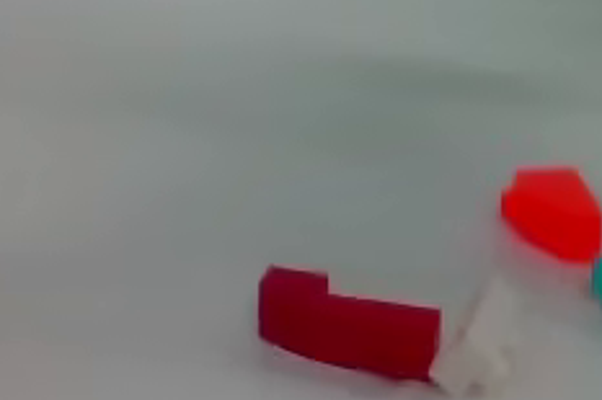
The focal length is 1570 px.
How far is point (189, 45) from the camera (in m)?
0.604
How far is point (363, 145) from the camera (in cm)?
51.5
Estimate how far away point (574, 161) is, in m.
0.510
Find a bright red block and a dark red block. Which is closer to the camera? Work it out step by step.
Bright red block: at (551, 205), depth: about 44.3 cm
Dark red block: at (363, 334), depth: about 38.0 cm
Compare the depths: 38.0 < 44.3
Closer: dark red block
